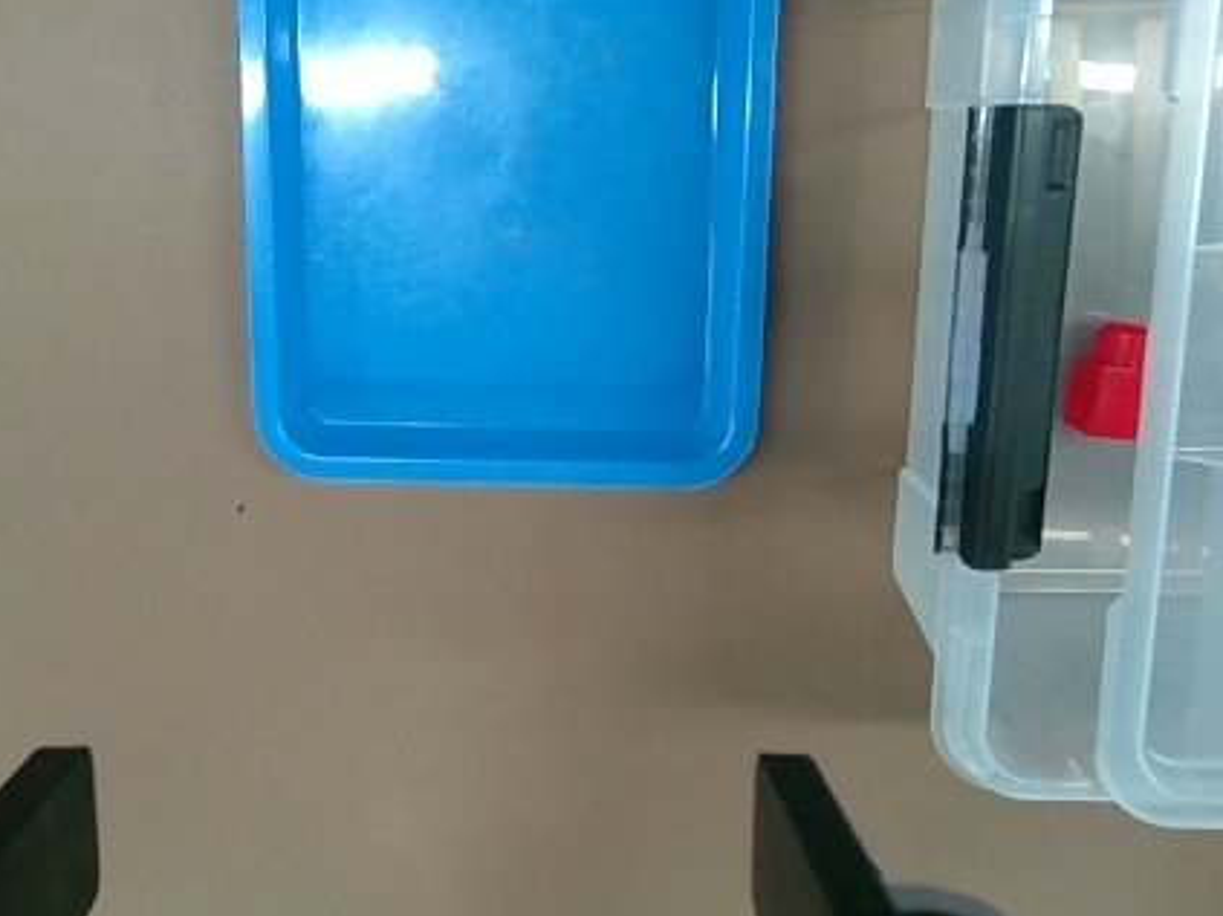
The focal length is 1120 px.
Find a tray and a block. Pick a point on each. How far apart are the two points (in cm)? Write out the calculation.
Tray: at (507, 151), depth ≈ 58.6 cm
Block: at (1108, 379), depth ≈ 55.6 cm
Offset across the image ≈ 32.3 cm
Depth offset = 58.6 - 55.6 = 3.0 cm
Straight-line distance = √(offset across the image² + depth offset²) = √(32.3² + 3.0²) = 32.4 cm
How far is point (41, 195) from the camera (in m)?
0.604
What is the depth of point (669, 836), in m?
0.665
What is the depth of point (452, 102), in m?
0.582
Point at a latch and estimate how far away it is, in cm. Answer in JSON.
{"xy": [1016, 330], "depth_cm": 41.9}
